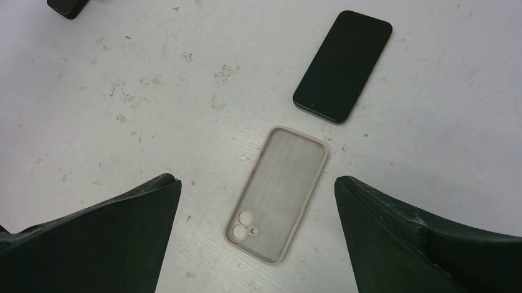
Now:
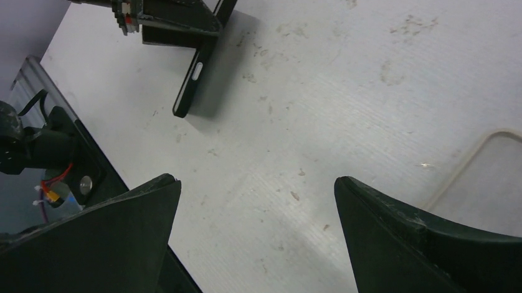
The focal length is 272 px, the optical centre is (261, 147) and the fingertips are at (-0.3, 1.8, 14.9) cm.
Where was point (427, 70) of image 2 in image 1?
[237, 98]
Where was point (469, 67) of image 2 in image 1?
[259, 93]
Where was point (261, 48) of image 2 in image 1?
[129, 95]
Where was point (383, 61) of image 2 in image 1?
[212, 95]
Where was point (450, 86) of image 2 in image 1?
[251, 106]
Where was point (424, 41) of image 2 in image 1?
[234, 80]
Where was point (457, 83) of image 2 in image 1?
[255, 104]
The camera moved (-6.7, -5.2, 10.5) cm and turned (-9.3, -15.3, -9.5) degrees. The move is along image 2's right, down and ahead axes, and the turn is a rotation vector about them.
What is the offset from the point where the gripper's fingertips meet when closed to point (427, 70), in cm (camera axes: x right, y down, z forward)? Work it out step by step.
In image 1: (237, 98)
Lens distortion: small
Without the rotation = (237, 98) rotated by (9.3, 15.3, 9.5) degrees = (324, 52)
Disparity in x = 324 - 427 = -103 px
Pixels from centre = 324 - 261 = 63 px
Depth = (focal length * move right - pixels from centre * move ahead) / disparity = (272 * (-6.7) - 63 * 10.5) / (-103) = (-1822.4 - 661.5) / (-103) = -2483.9 / (-103) = 24.1 cm
Right of the camera ~ 14.9 cm
Down from the camera ~ -6.9 cm
Offset = (right, down, depth) - fingertips = (14.9, -6.9, 24.1) - (-0.3, 1.8, 14.9) = (15.2, -8.7, 9.2) cm
Would the fingertips close on that exact spot? no
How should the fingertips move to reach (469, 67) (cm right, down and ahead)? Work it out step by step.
In image 1: (259, 93)
Lens distortion: small
Without the rotation = (259, 93) rotated by (9.3, 15.3, 9.5) degrees = (349, 49)
Disparity in x = 349 - 469 = -120 px
Pixels from centre = 349 - 261 = 88 px
Depth = (focal length * move right - pixels from centre * move ahead) / disparity = (272 * (-6.7) - 88 * 10.5) / (-120) = (-1822.4 - 924) / (-120) = -2746.4 / (-120) = 22.9 cm
Right of the camera ~ 17.9 cm
Down from the camera ~ -6.8 cm
Offset = (right, down, depth) - fingertips = (17.9, -6.8, 22.9) - (-0.3, 1.8, 14.9) = (18.2, -8.6, 8.0) cm
Would the fingertips close on that exact spot? no
